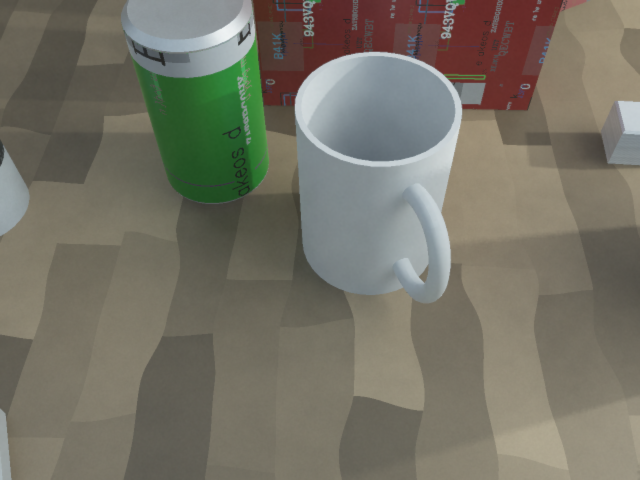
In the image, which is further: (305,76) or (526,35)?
(305,76)

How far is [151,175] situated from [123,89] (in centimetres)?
9.0

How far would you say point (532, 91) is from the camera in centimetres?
44.2

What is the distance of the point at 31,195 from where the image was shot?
41.6 centimetres

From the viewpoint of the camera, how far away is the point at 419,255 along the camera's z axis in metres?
0.355

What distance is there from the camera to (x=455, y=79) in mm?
436

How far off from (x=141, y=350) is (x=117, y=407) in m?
0.033

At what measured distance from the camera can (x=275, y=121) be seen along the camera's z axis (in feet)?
1.486

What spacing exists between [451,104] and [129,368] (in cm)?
21.2

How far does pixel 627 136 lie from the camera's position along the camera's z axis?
0.404 metres

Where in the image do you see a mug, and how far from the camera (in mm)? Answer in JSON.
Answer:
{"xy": [376, 197], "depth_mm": 301}

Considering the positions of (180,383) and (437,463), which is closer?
(437,463)

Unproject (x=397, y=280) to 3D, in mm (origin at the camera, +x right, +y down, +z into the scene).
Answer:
(43, 22, 362)

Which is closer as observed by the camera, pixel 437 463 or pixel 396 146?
pixel 437 463

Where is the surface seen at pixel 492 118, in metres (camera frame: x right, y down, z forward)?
(0.119, -0.084, 0.452)

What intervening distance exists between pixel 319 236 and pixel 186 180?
0.097 meters

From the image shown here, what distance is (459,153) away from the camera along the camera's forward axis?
17.04 inches

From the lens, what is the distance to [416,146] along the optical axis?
364mm
